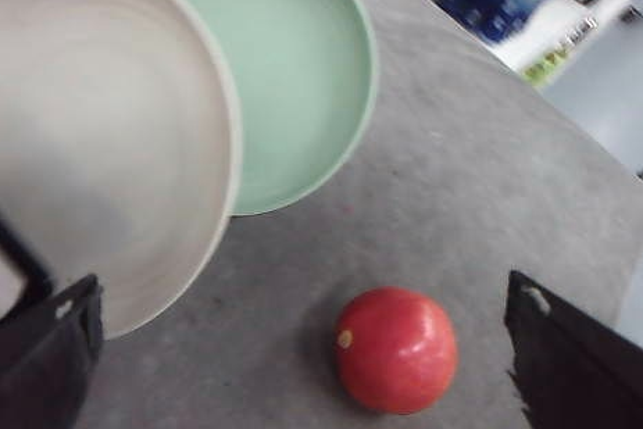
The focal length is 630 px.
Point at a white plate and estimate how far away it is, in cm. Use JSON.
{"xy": [78, 135], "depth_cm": 36.7}
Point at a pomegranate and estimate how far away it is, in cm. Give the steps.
Location: (396, 350)
Opposite edges: (395, 288), (395, 414)
Apparent span = 414 - 288 = 126 px
Real span ≈ 7.8 cm
Depth = focal length × real span / apparent span = 630 × 7.8 / 126 = 39.0 cm
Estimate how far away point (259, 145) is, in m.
0.468
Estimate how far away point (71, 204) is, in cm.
36.5
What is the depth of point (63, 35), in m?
0.367
